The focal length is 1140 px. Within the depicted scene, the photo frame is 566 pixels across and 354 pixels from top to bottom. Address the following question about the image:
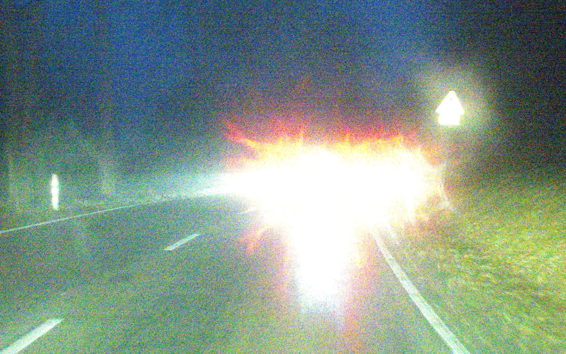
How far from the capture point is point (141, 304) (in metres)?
11.6

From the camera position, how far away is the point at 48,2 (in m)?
41.4

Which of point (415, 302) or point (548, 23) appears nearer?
point (415, 302)

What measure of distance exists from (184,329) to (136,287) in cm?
310

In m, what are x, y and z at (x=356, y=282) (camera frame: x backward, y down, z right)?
(-14.22, 1.30, 0.91)

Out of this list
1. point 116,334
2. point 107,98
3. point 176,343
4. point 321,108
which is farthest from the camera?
point 107,98

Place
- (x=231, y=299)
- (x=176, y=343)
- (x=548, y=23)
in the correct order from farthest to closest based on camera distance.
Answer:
(x=548, y=23) > (x=231, y=299) > (x=176, y=343)

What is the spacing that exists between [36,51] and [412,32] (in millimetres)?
14789

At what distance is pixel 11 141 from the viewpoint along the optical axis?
1633 inches

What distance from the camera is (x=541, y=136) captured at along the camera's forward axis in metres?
33.8

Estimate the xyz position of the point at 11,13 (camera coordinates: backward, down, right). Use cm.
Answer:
(-4142, -588, -986)

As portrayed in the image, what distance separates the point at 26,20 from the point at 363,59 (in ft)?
45.7

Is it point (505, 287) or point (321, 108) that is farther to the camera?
point (321, 108)

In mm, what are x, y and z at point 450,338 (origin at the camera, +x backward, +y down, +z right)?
(-9887, 1384, 1448)

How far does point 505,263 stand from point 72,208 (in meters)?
15.5

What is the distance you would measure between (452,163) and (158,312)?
24.4 m

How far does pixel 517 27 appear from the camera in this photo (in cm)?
3395

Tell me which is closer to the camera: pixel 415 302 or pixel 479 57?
pixel 415 302

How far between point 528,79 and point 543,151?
2.18 m

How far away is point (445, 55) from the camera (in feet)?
113

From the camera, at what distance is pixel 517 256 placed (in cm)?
1517

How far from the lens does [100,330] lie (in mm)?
9982

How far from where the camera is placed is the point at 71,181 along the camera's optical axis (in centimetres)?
2803
